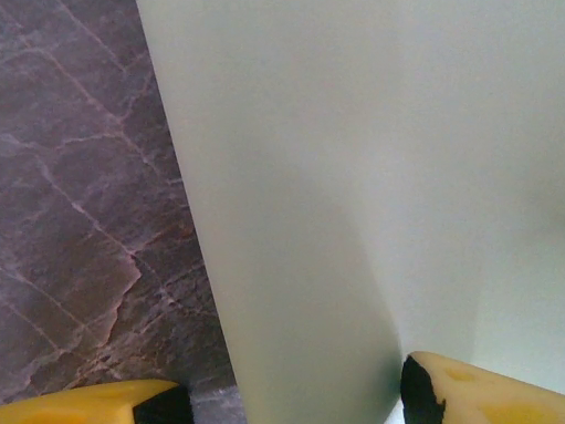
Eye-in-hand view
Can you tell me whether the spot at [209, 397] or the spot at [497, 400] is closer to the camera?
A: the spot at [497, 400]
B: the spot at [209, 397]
A
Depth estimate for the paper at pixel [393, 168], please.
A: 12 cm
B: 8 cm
B
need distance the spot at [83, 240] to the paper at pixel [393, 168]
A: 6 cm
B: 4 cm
A
